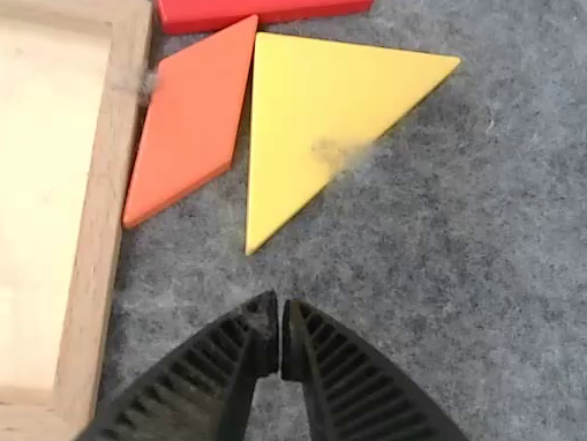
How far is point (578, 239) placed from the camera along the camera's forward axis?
17.4 cm

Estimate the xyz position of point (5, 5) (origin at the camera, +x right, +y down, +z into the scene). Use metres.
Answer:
(-0.077, -0.058, 0.142)

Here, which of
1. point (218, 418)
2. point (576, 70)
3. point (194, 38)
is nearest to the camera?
point (218, 418)

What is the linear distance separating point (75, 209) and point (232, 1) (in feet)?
0.26

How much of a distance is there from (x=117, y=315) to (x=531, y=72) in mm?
156

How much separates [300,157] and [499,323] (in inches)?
3.22

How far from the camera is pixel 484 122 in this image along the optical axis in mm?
175

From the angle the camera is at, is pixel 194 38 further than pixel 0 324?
Yes

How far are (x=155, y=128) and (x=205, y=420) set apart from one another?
0.277 feet

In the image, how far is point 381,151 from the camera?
168mm

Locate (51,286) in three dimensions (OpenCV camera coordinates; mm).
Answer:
(-63, 17, 139)

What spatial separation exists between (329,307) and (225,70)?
7.6 cm

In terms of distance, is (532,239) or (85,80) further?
(532,239)

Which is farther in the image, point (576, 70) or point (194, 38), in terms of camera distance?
point (576, 70)

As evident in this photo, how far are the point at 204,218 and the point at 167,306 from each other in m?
0.03

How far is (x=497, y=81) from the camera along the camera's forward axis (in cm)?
17.8

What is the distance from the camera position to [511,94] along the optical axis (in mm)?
178

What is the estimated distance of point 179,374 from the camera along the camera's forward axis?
100 mm

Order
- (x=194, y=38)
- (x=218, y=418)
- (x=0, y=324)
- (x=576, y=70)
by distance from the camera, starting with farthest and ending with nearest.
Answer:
(x=576, y=70)
(x=194, y=38)
(x=0, y=324)
(x=218, y=418)

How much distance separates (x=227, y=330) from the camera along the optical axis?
0.12 metres

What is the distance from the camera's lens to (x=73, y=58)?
148 mm

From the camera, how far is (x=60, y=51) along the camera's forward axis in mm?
148

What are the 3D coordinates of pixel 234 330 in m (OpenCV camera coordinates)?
(-0.013, 0.024, 0.114)
